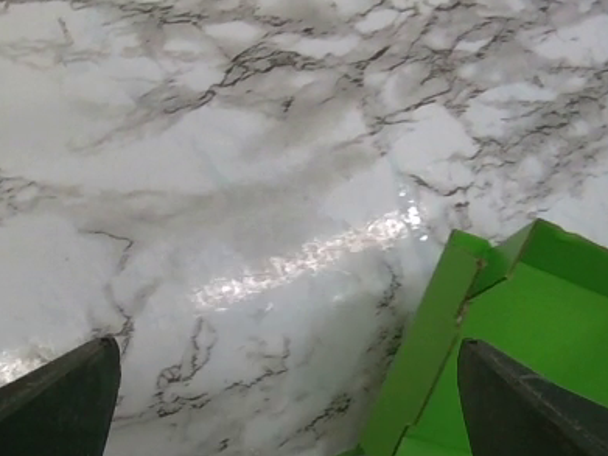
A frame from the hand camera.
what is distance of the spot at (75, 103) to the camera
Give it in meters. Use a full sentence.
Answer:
The depth of the spot at (75, 103) is 0.216 meters.
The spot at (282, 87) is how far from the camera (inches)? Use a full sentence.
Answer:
Measured from the camera, the spot at (282, 87) is 9.7 inches away.
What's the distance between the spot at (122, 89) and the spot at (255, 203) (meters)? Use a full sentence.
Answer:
Taking depth into account, the spot at (122, 89) and the spot at (255, 203) are 0.062 meters apart.
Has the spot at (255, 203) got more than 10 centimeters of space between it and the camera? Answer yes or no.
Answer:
Yes.
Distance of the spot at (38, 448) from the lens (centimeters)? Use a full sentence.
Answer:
The spot at (38, 448) is at a depth of 10.4 centimeters.
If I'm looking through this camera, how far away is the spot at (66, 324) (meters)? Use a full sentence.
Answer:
The depth of the spot at (66, 324) is 0.194 meters.
